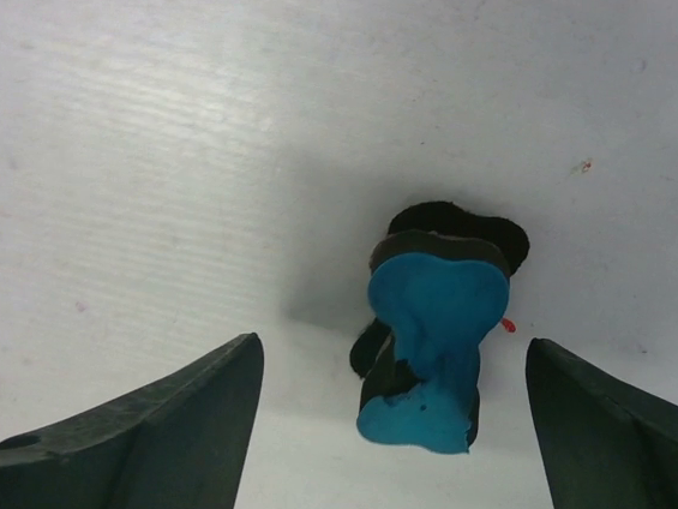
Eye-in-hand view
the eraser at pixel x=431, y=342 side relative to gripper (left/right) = right
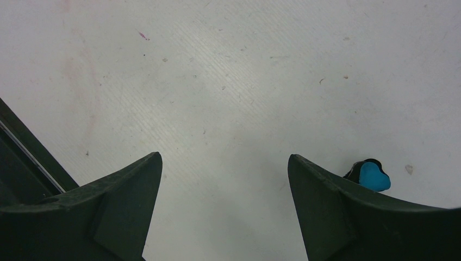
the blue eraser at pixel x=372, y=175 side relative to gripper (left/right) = right
